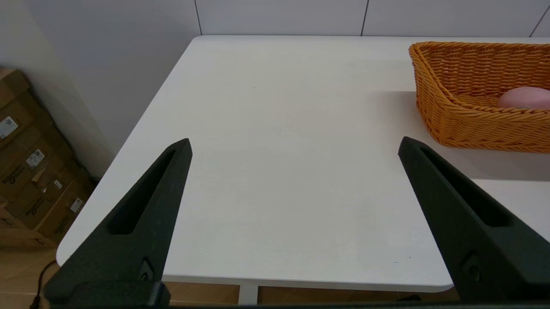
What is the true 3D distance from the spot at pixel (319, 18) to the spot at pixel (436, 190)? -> About 659 millimetres apart.
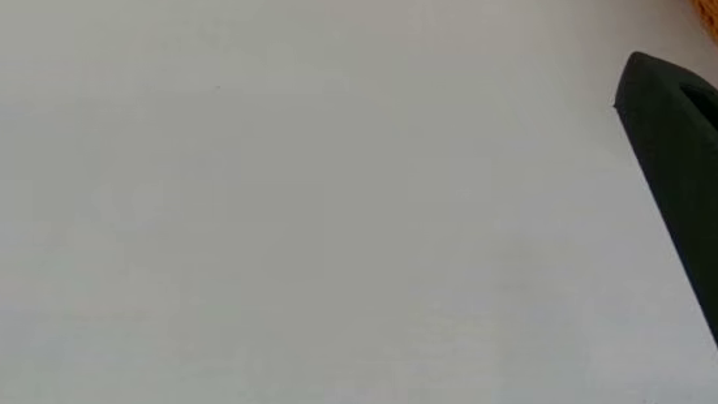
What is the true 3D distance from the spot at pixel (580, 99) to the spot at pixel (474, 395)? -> About 165 millimetres apart.
